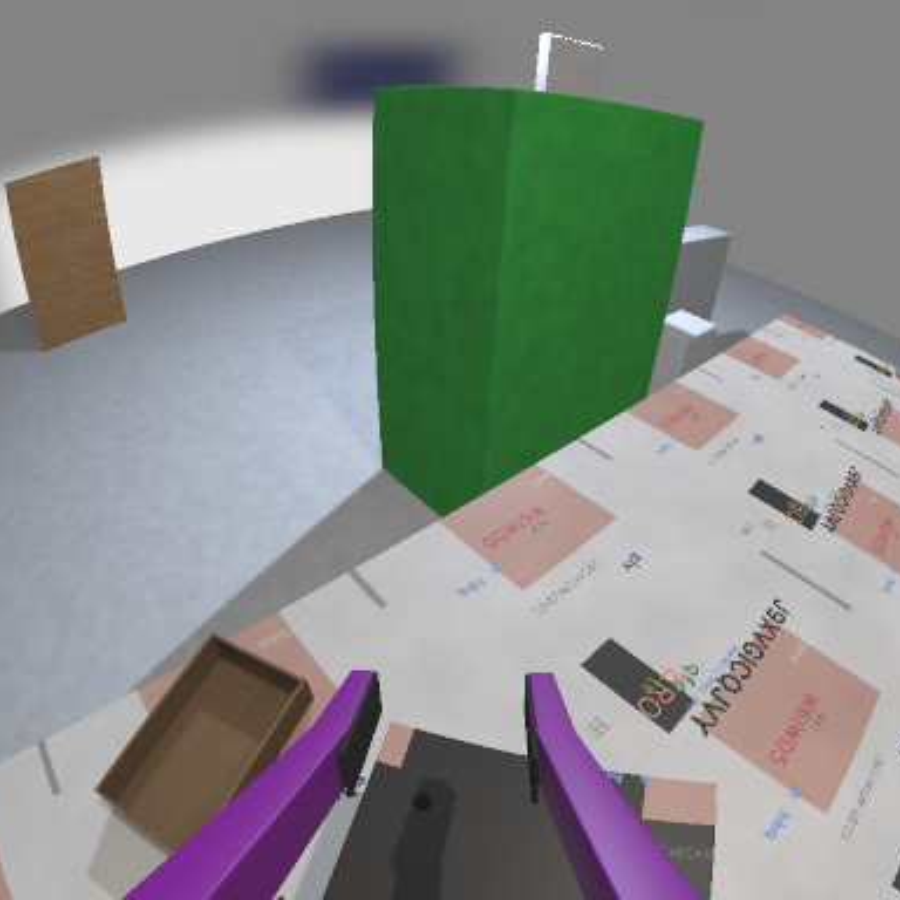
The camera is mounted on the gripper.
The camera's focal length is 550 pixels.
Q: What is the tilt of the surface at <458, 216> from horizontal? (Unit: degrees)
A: 90
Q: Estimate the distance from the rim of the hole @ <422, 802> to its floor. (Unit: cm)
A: 0.9
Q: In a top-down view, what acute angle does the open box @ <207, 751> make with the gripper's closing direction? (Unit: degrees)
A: 71
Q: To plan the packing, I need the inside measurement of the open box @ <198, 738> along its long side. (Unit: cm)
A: 9.2
